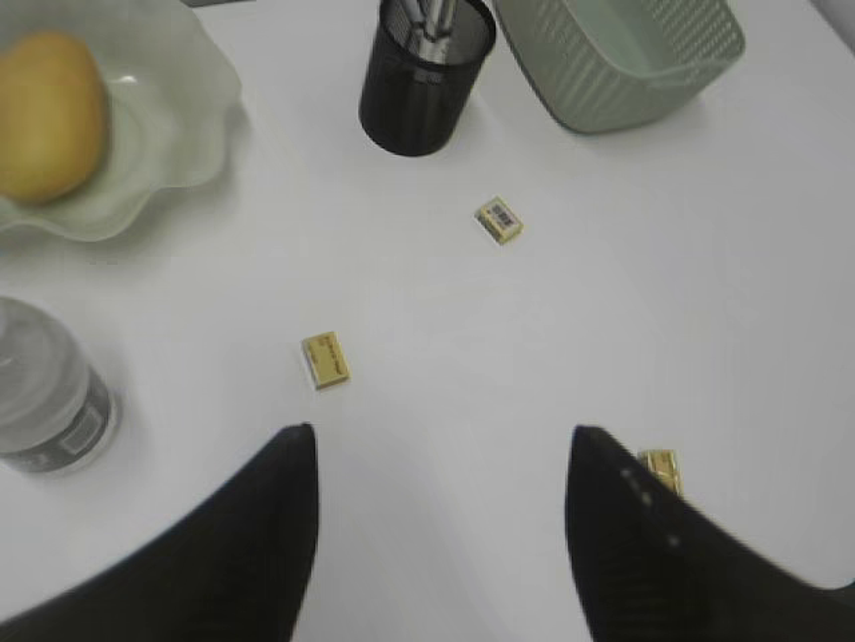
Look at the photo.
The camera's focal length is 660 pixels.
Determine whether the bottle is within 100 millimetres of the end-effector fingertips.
No.
